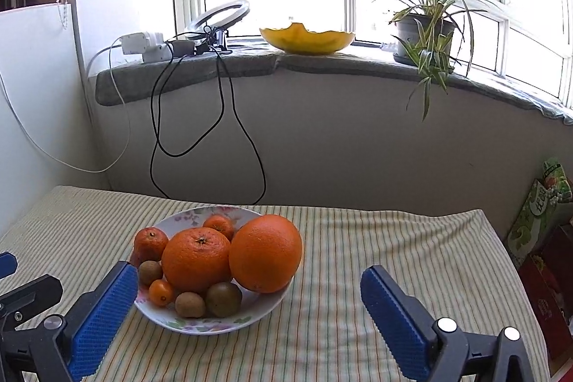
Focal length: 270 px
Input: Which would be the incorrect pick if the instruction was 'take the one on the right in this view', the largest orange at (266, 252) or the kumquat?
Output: The kumquat.
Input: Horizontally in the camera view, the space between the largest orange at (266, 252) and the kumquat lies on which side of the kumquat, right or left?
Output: Right.
